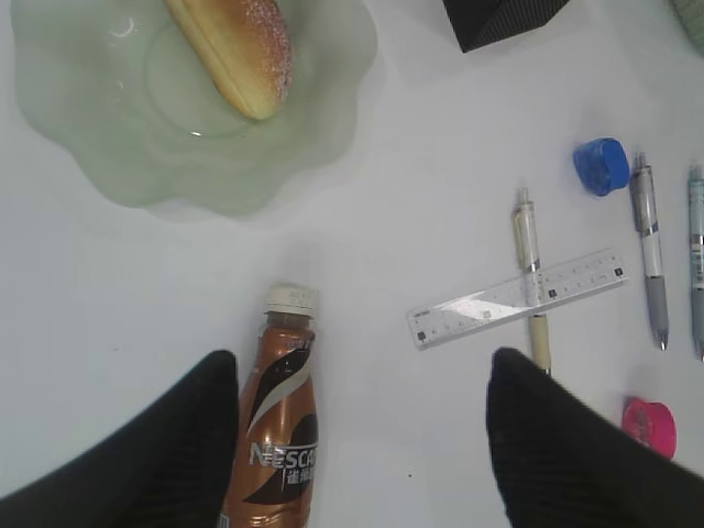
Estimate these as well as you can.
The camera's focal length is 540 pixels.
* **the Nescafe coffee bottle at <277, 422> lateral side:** left
